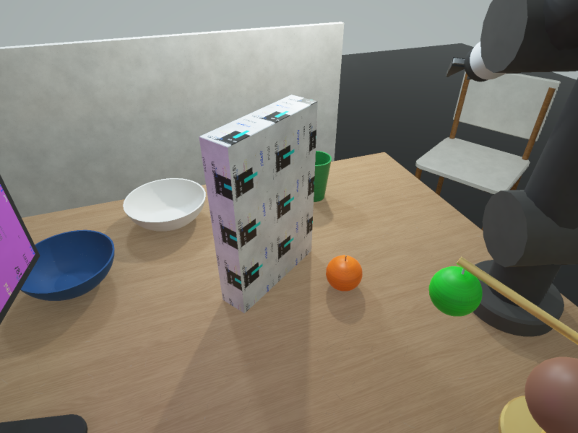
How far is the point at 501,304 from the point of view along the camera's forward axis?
60.6cm

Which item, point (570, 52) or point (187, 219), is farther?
point (187, 219)

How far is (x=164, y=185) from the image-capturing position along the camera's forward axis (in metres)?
0.881

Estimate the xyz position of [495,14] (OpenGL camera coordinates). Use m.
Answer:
(0.283, 0.277, -0.542)

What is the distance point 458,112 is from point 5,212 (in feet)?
6.967

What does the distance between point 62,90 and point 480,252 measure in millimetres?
1069

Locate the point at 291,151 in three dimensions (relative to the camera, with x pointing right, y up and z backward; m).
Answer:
(0.004, 0.096, -0.580)

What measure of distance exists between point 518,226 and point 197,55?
92.1cm

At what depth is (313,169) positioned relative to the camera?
65.4 centimetres

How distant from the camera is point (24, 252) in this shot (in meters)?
0.519

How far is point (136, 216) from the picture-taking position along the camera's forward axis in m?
0.819

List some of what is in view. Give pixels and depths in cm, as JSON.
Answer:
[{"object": "ball", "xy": [455, 291], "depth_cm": 42.9}, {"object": "bowl", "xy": [165, 203], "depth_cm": 87.8}, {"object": "box", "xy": [261, 195], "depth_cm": 55.7}]

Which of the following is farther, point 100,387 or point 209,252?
point 209,252

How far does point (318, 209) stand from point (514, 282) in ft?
1.346

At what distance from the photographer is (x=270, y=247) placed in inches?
24.78

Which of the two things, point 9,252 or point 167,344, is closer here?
point 9,252

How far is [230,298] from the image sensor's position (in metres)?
0.642

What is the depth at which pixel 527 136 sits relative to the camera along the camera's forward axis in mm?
1950
